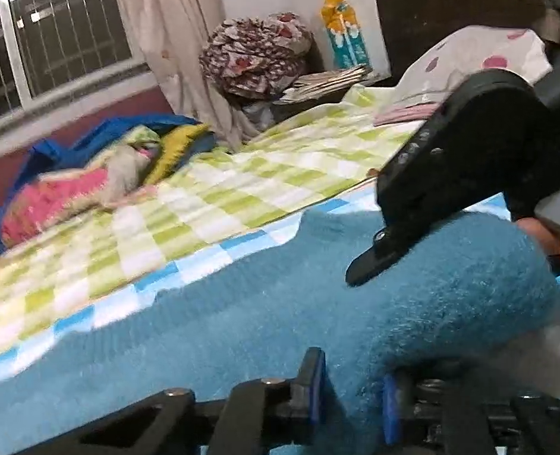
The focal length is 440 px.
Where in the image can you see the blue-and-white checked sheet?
(203, 261)

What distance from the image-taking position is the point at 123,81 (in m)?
2.003

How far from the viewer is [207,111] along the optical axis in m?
2.011

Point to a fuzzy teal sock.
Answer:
(405, 296)

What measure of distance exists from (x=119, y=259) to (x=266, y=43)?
1451 millimetres

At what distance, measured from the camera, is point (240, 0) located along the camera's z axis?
2128 millimetres

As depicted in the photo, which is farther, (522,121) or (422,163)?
(422,163)

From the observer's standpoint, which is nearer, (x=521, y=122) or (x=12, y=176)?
(x=521, y=122)

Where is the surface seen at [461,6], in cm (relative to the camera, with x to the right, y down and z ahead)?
(48.6, -64.1, 107.2)

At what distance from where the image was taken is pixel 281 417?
0.315ft

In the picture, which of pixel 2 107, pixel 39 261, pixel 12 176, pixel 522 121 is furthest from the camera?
pixel 2 107

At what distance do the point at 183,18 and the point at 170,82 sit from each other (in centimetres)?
32.6

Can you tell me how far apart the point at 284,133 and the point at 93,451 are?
1185mm

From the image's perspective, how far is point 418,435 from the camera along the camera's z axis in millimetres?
91

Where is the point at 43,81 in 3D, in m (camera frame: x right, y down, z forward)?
(-1.269, -0.770, 2.007)

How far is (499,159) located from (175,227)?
1.881 feet

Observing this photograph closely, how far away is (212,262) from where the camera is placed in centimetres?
48.6

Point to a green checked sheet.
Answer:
(239,177)

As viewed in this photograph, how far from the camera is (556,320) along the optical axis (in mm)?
210

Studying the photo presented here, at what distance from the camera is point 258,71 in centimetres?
181.7
